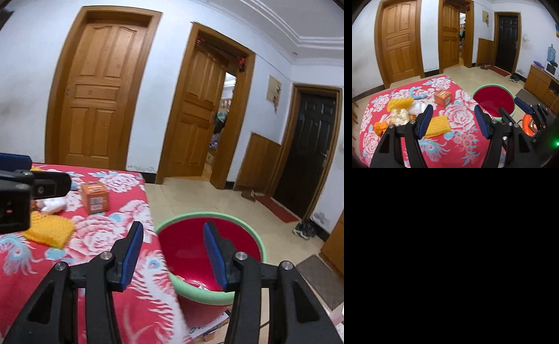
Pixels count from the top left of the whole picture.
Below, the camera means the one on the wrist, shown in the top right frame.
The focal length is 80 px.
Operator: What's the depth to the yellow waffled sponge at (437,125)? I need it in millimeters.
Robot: 196 millimeters.
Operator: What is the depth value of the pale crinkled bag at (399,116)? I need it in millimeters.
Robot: 164 millimeters.
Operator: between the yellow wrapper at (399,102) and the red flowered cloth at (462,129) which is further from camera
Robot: The red flowered cloth.
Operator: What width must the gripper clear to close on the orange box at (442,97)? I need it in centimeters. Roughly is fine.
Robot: 6 centimeters.
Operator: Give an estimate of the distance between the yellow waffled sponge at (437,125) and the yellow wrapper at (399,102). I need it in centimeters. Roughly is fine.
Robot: 12 centimeters.
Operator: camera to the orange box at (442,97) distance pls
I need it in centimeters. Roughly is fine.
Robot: 26 centimeters.
